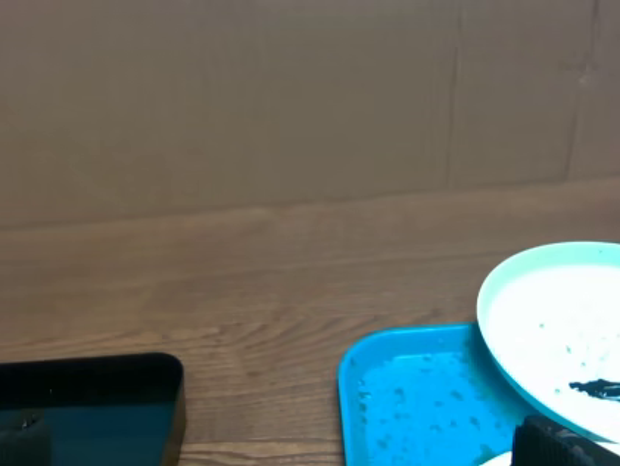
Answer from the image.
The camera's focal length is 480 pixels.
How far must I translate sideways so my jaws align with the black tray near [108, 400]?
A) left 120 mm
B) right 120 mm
A)
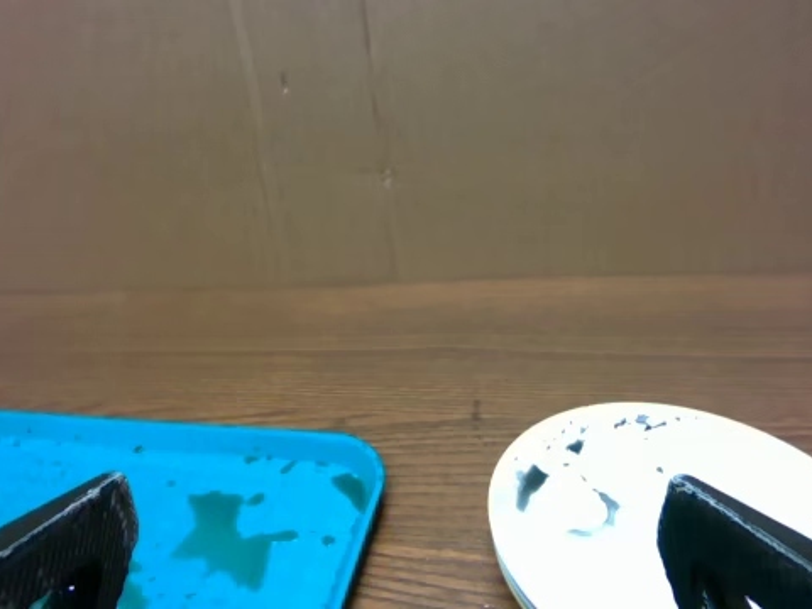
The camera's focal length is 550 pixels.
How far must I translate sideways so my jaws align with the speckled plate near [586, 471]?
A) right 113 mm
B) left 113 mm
A)
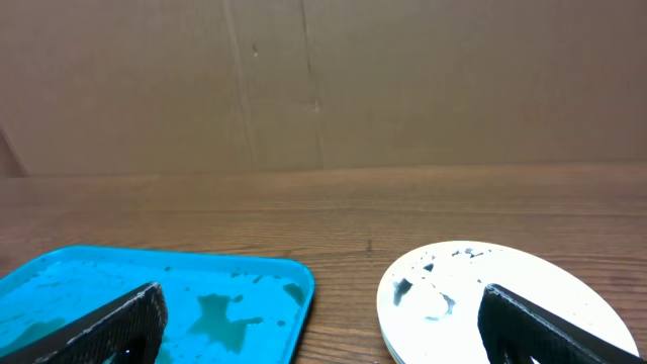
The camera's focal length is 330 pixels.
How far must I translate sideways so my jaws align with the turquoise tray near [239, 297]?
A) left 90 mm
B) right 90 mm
A)
